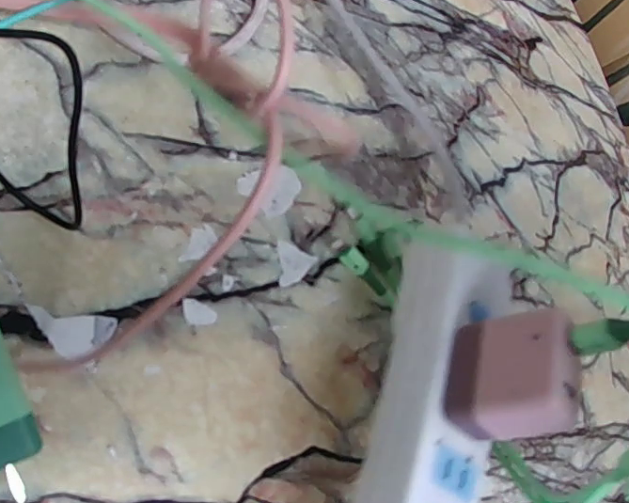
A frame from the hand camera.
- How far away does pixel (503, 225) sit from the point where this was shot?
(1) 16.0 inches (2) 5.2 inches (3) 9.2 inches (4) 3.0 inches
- 1
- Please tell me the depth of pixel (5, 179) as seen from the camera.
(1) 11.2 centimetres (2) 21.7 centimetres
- 2
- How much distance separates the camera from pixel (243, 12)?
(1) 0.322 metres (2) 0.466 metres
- 1
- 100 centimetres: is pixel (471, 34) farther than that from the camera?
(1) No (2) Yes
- 1
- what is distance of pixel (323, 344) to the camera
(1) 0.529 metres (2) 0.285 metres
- 2
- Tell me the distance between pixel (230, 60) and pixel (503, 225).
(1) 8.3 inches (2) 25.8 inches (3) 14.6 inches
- 1
